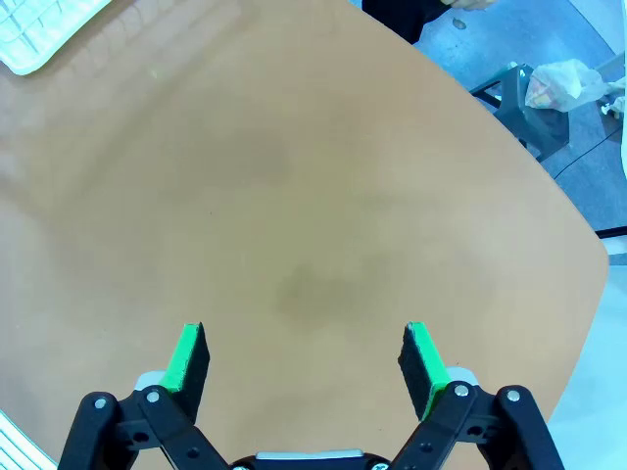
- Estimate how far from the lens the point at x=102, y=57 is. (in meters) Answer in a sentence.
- That's 0.295 metres.
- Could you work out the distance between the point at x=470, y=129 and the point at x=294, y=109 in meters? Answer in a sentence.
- My estimate is 0.193 metres.
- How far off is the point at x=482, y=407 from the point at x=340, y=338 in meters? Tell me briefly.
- ~0.216 metres
